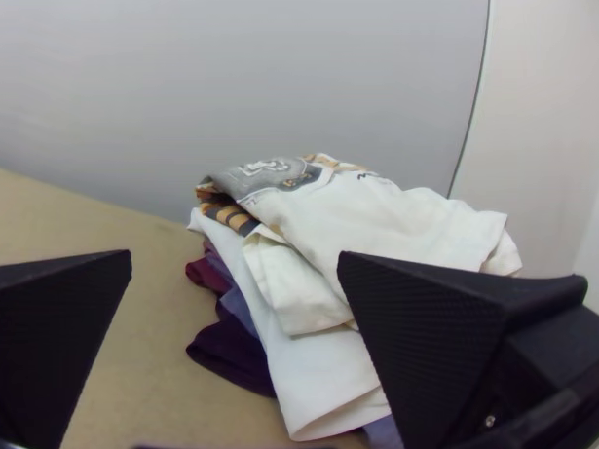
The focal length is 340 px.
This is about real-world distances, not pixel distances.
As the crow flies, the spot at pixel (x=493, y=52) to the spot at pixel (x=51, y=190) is 39.3 inches.
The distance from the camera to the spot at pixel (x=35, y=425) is 1.8 inches.
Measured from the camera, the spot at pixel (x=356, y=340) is 9.2 inches away.
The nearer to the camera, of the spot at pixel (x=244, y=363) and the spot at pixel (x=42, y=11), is the spot at pixel (x=244, y=363).
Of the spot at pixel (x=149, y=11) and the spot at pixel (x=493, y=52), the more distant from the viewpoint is the spot at pixel (x=493, y=52).
